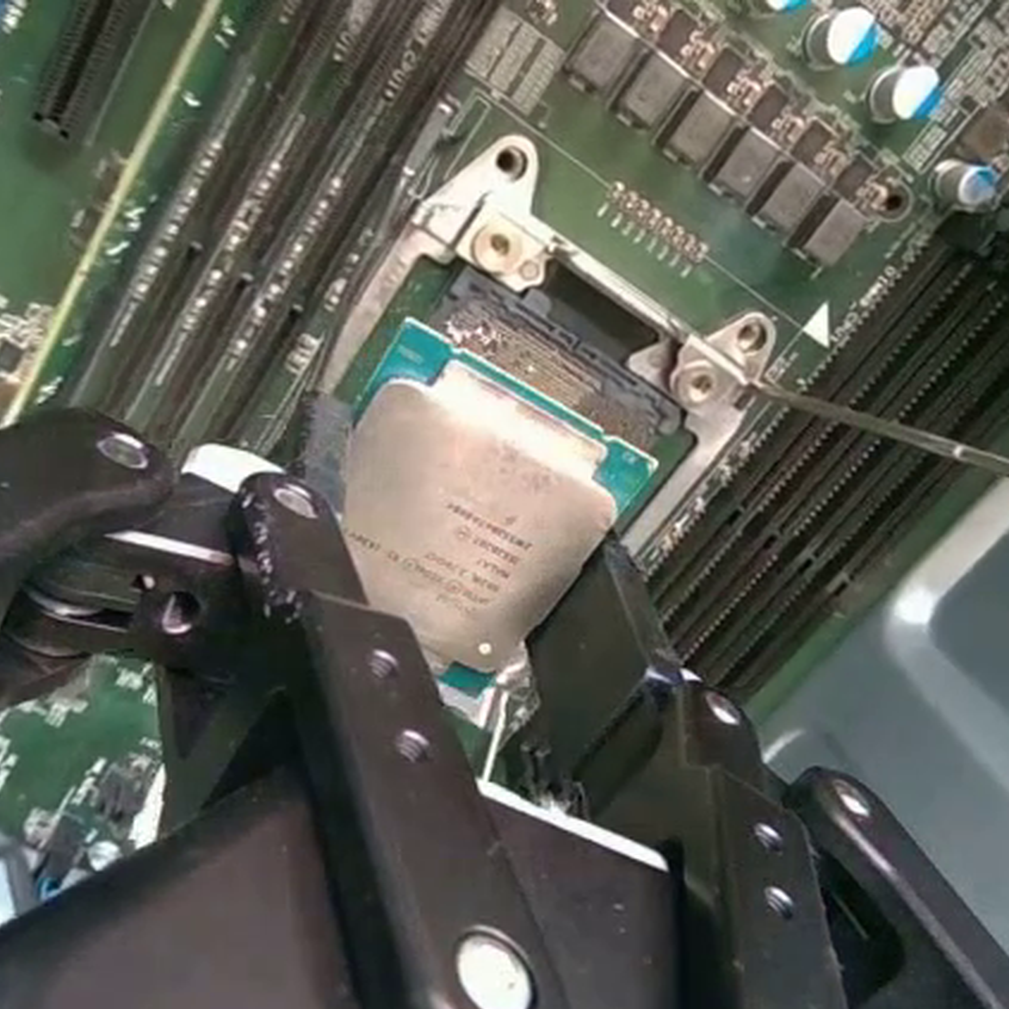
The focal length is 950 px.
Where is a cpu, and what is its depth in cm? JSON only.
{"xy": [494, 511], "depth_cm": 14.4}
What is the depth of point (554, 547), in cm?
14.8
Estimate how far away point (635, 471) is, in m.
0.148
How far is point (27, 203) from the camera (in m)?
0.168
